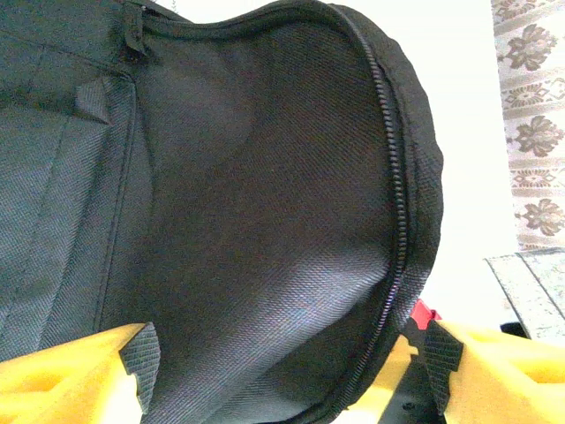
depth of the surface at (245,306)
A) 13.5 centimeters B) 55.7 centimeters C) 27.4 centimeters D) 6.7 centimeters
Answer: A
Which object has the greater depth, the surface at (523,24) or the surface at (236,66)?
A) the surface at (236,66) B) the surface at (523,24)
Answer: B
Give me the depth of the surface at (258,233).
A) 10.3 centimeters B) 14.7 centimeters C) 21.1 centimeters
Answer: B
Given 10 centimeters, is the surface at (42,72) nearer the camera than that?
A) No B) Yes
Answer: A
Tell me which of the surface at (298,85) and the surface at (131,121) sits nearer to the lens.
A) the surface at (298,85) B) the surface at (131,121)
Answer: A
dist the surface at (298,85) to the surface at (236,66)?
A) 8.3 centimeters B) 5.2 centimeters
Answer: B
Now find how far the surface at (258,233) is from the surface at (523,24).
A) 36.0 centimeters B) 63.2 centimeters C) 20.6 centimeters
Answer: B
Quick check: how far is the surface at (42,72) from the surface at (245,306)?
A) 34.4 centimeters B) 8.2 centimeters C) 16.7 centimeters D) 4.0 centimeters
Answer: C
